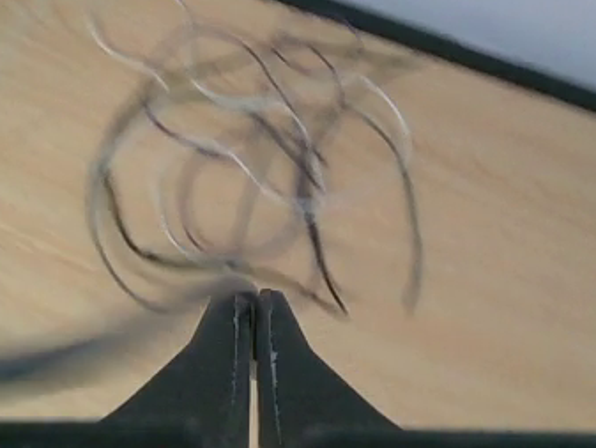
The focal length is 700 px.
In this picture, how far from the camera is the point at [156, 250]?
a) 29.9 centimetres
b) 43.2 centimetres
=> b)
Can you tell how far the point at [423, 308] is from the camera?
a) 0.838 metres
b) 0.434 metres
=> b)
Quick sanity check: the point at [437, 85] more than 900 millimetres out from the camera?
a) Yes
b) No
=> b)
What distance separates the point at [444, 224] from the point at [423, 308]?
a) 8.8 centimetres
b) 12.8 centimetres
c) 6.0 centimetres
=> c)
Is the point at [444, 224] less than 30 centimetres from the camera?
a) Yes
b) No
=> b)
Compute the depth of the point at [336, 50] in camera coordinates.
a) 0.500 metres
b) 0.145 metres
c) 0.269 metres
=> a)
